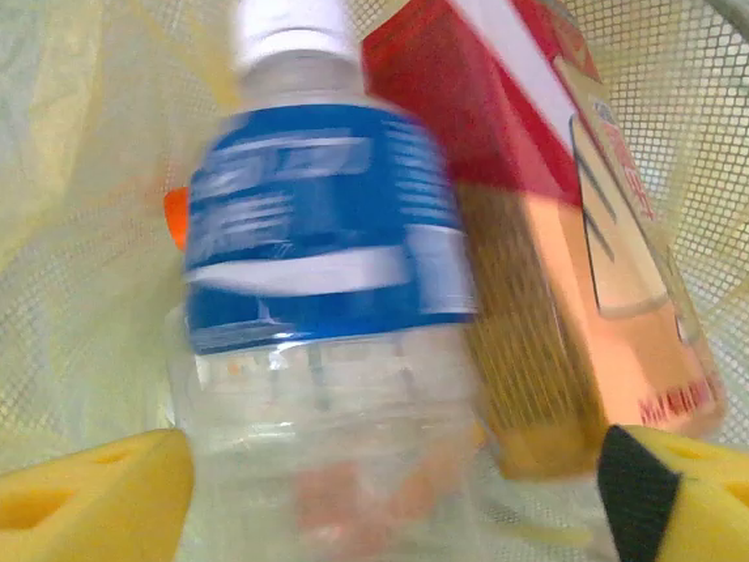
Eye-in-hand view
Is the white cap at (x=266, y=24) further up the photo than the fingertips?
yes
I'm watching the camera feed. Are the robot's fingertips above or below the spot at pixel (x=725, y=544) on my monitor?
above
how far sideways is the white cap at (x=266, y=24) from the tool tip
32 mm to the left
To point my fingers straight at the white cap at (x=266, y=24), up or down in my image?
up
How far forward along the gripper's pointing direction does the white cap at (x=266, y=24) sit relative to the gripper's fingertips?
69 mm
